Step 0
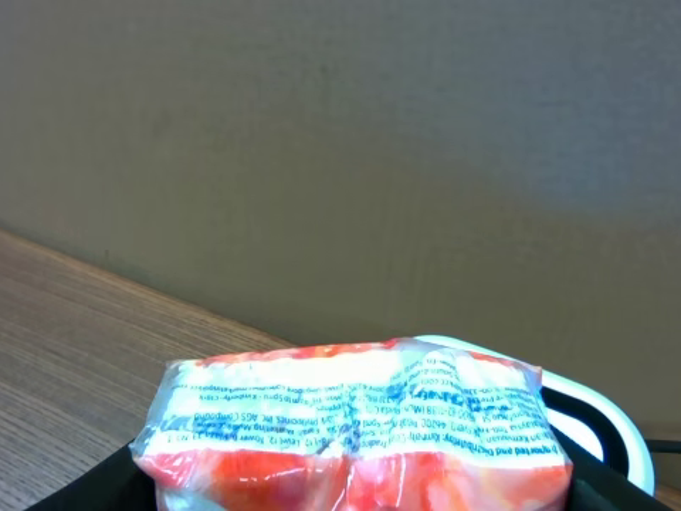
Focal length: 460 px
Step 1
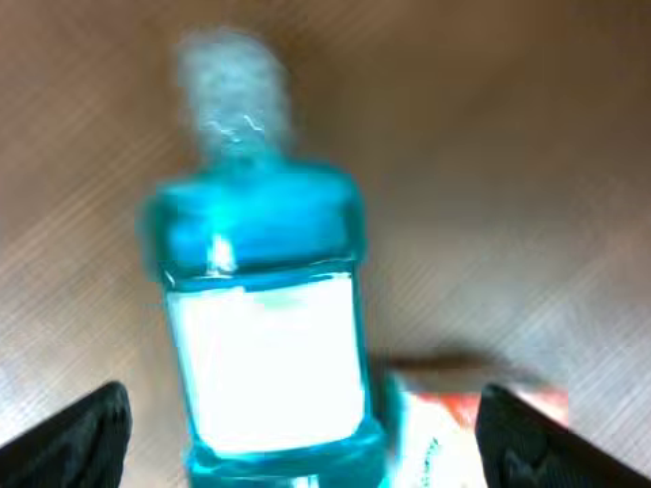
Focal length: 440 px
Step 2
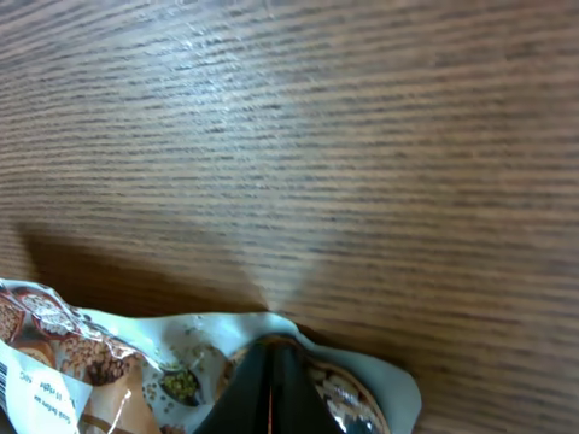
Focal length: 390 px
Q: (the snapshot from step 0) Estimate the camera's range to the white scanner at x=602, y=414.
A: 153 millimeters
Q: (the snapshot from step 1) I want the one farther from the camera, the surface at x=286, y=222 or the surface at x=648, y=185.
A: The surface at x=648, y=185
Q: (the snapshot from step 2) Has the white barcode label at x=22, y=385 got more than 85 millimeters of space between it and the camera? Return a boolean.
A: True
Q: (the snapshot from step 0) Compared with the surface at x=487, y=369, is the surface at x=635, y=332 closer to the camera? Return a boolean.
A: False
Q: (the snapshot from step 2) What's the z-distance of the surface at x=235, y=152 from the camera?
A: 85 millimeters
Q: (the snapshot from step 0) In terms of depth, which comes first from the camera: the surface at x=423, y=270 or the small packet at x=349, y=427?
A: The small packet at x=349, y=427
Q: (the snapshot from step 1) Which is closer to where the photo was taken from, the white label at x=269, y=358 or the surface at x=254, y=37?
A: The white label at x=269, y=358
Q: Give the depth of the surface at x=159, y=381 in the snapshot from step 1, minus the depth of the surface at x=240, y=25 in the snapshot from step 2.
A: 104 millimeters
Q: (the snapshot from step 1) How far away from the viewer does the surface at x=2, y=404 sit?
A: 166 millimeters
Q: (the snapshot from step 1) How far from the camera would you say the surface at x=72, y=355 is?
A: 171 millimeters
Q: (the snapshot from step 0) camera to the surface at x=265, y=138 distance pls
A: 231 millimeters
